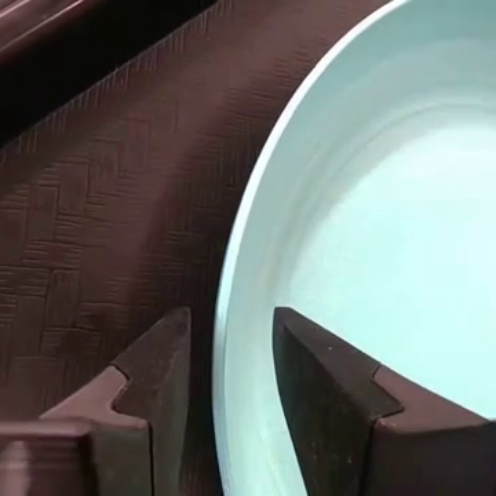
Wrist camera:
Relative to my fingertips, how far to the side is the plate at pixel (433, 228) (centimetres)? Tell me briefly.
Something like 7.6cm right.

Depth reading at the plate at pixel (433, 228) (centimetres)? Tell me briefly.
That's 16.2cm.

